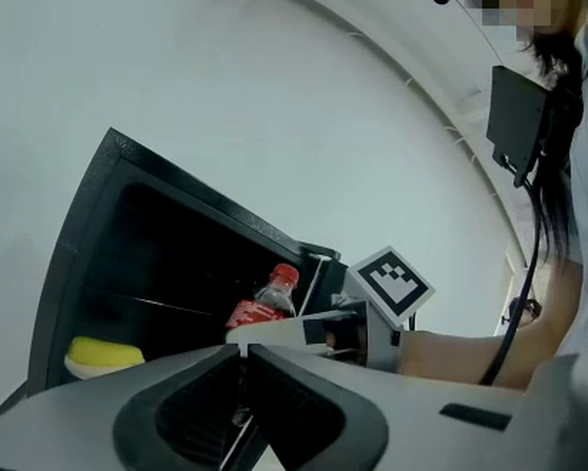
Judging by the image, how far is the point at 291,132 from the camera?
1.023 metres

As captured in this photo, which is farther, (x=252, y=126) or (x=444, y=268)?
(x=444, y=268)

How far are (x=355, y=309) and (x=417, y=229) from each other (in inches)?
60.21

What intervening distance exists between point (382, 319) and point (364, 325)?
0.051 ft

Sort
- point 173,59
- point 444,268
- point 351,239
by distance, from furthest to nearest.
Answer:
point 444,268 > point 351,239 > point 173,59

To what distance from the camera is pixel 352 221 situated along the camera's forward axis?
1.190m

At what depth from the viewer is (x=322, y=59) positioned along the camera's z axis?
3.820 ft

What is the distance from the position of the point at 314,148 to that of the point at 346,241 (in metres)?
0.515

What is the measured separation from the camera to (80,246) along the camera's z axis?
0.415 ft

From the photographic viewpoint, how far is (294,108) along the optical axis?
103.9 centimetres

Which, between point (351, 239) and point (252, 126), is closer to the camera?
point (252, 126)

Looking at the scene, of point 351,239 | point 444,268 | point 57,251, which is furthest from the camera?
point 444,268

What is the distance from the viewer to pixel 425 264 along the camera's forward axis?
1.522m

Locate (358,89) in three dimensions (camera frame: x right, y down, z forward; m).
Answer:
(0.456, -0.945, 1.280)

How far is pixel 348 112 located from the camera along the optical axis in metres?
1.216

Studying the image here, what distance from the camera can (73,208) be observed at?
0.119 meters

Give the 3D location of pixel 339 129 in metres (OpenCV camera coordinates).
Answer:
(0.275, -0.595, 1.175)

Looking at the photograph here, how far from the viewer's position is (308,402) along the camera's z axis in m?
0.067

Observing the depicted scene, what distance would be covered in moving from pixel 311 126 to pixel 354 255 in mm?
722

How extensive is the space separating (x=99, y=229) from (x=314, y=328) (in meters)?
0.201

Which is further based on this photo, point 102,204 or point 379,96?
point 379,96

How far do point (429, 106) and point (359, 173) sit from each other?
125.7 cm

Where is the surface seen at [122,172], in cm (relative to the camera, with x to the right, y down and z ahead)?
(-14.6, -5.7, 14.6)
